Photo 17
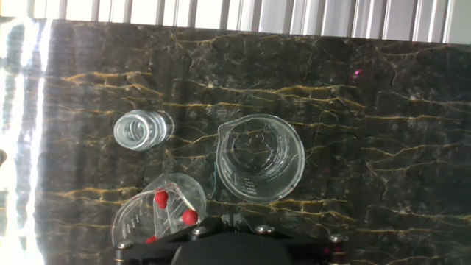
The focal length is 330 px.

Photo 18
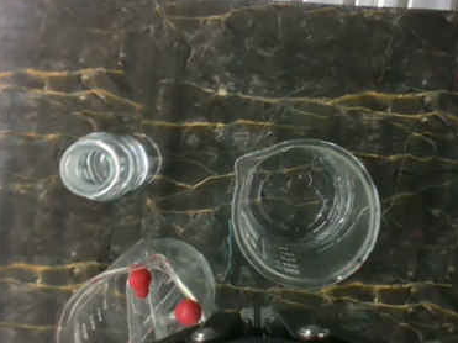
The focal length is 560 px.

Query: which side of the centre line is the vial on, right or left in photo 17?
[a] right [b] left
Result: [b] left
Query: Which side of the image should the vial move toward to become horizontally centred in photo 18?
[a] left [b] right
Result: [b] right
